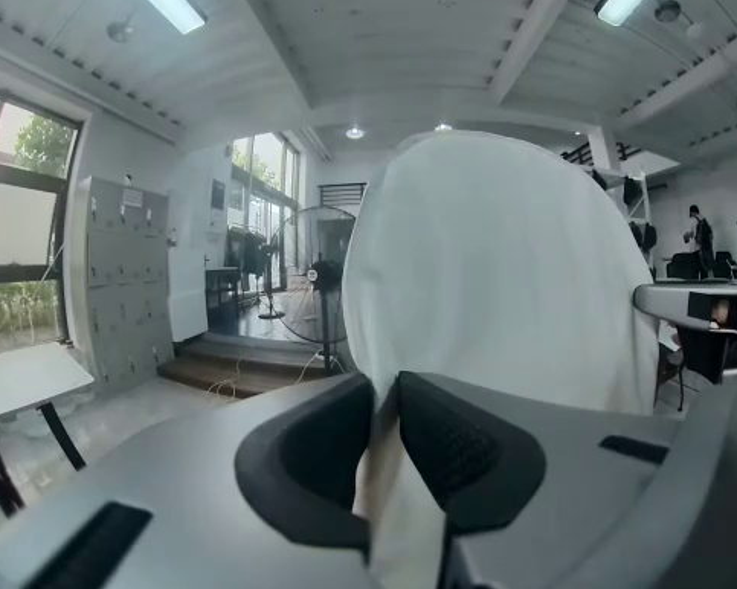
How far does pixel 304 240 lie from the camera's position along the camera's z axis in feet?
4.776

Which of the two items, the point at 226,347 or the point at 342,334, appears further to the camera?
the point at 226,347

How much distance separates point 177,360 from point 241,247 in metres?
2.395

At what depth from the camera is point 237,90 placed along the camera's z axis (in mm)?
1728

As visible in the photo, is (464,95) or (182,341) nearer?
(464,95)

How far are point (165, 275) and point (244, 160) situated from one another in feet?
10.187

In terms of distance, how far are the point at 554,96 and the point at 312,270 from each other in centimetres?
326.5

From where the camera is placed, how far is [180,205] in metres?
2.578

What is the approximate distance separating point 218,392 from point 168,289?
1.325 metres

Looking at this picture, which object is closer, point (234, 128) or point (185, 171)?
point (234, 128)

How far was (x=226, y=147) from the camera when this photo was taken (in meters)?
3.215

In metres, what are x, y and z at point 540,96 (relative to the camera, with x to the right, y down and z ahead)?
(2.008, -2.214, 1.656)

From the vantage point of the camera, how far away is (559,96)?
156.8cm

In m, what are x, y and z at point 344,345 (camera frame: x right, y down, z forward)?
(-0.265, 0.557, 2.521)

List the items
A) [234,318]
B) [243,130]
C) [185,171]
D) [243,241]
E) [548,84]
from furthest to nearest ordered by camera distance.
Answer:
1. [243,241]
2. [234,318]
3. [185,171]
4. [243,130]
5. [548,84]

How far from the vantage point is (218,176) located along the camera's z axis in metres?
3.220

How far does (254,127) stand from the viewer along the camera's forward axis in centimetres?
215.1

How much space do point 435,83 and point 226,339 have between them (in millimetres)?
3842

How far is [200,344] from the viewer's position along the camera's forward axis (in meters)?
2.538

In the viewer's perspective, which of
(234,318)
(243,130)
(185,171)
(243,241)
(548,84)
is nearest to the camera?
(548,84)

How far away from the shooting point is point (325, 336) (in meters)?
1.512

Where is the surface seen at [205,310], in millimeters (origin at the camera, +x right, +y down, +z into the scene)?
(-2150, 272, 2759)

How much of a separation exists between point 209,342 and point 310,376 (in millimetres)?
1478
